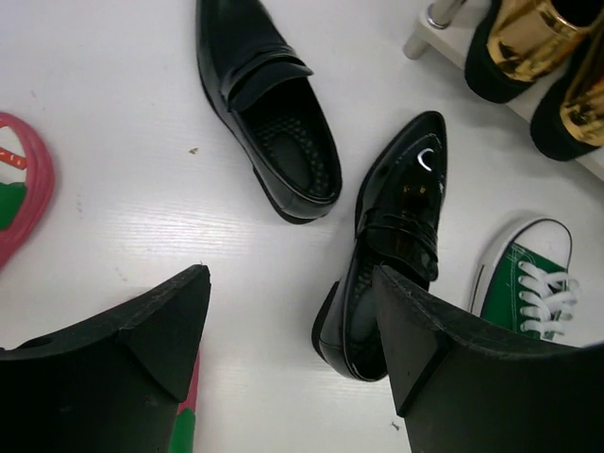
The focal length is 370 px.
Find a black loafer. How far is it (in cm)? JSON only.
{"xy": [257, 87], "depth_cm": 33.6}
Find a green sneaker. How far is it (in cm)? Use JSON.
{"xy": [525, 292], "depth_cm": 39.9}
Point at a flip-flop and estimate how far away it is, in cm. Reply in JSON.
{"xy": [24, 202], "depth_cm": 35.1}
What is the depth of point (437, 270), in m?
0.37
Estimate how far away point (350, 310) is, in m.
0.34
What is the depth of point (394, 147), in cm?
40.8
